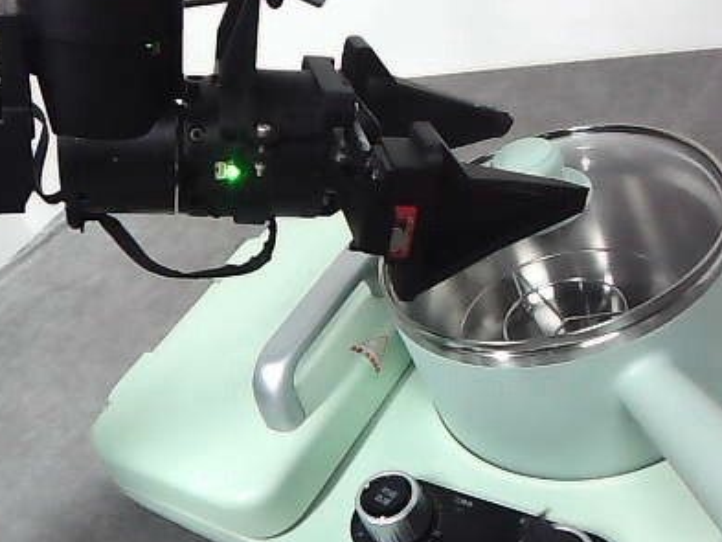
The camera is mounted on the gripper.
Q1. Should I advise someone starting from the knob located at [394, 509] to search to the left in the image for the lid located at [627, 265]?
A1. no

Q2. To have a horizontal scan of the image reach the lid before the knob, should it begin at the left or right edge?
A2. right

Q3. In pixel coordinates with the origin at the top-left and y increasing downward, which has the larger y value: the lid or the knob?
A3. the knob

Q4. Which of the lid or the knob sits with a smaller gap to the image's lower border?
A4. the knob

